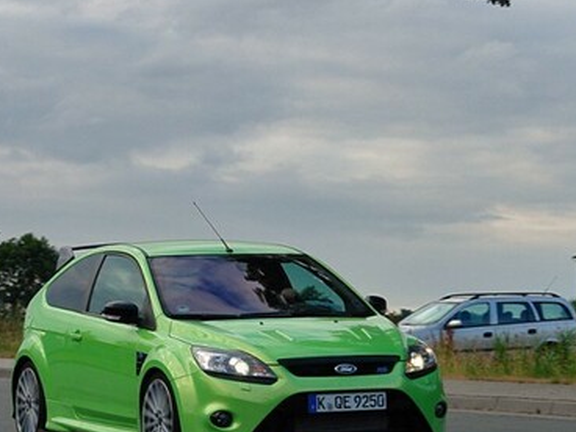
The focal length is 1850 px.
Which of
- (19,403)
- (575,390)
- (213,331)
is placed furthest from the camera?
(575,390)

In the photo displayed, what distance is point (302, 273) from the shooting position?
569 inches

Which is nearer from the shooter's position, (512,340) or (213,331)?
(213,331)

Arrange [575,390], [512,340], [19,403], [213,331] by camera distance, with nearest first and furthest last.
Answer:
[213,331] → [19,403] → [575,390] → [512,340]

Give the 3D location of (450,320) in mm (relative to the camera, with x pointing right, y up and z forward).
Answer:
(2878, -1849, 32853)

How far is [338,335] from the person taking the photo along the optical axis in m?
13.1

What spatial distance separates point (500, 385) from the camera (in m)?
21.9

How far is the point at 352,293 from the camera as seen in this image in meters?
14.4

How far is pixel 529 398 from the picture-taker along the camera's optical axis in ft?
64.2

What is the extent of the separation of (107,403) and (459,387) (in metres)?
8.48

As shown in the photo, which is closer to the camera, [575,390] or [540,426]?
[540,426]

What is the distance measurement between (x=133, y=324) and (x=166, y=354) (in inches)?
27.8

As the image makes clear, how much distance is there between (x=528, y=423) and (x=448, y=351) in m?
8.05

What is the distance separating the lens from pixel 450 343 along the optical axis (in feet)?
87.0

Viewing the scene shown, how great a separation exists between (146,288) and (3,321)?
28622mm

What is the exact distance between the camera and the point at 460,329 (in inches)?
1296

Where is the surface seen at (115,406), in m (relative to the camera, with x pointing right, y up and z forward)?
(-1.31, -1.44, 13.99)

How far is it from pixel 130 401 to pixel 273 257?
1.73m

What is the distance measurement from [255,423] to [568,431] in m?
5.01

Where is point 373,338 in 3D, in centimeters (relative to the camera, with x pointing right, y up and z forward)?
(61, -88, 1317)

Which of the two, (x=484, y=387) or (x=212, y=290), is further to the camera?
(x=484, y=387)

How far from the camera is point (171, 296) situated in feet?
45.3

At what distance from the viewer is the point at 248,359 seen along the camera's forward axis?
41.7 ft
